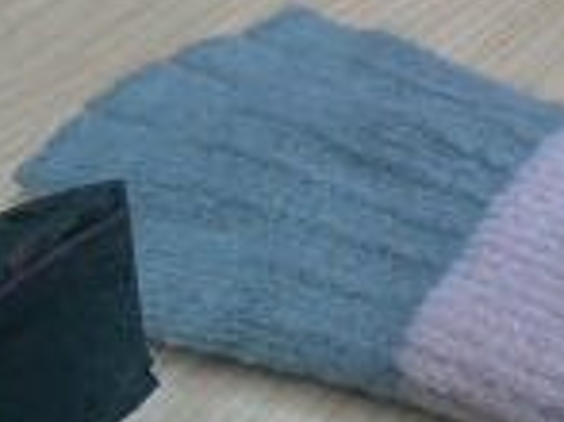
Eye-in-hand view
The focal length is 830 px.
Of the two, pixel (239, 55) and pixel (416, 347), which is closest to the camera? pixel (416, 347)
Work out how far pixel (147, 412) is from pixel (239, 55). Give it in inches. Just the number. 4.0
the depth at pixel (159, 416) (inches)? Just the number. 6.1
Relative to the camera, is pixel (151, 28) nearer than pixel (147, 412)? No
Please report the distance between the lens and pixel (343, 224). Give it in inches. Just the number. 6.6
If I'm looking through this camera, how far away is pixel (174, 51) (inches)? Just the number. 9.8
